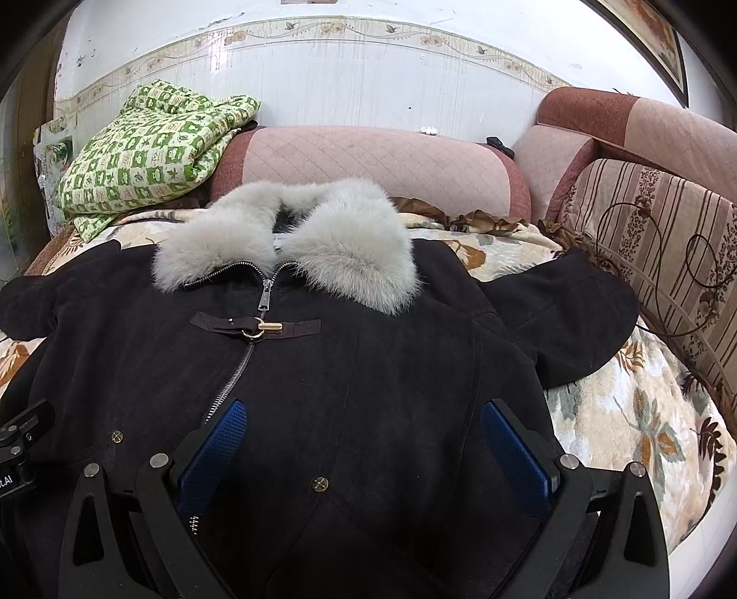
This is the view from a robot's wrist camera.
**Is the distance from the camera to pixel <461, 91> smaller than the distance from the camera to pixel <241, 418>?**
Nope.

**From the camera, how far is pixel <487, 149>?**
62.1 centimetres.

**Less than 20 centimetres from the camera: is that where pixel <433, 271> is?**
Nope.

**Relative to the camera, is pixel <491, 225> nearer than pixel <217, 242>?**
Nope.

